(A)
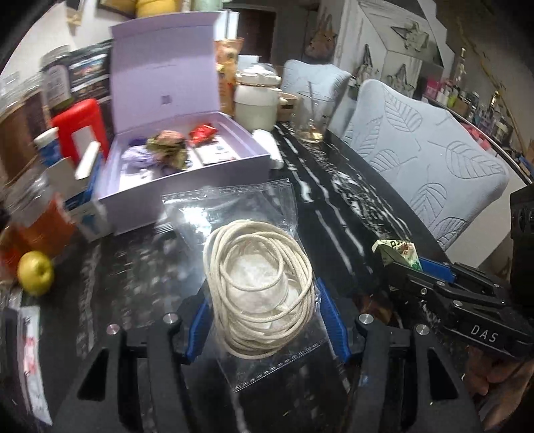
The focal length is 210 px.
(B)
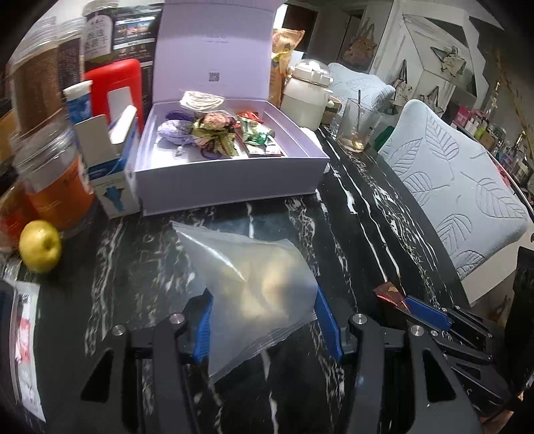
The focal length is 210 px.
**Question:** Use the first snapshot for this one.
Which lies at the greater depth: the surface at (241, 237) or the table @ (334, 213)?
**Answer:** table @ (334, 213)

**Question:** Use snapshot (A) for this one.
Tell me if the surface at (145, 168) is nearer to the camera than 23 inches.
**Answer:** yes

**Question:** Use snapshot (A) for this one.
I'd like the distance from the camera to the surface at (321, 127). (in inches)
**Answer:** 16.2

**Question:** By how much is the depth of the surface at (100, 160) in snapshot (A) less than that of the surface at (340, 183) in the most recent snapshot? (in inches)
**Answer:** 3.8

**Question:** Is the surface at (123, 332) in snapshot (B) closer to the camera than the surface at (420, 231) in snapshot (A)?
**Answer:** yes

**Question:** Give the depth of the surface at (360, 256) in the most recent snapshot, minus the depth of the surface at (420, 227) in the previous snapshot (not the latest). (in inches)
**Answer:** -2.5

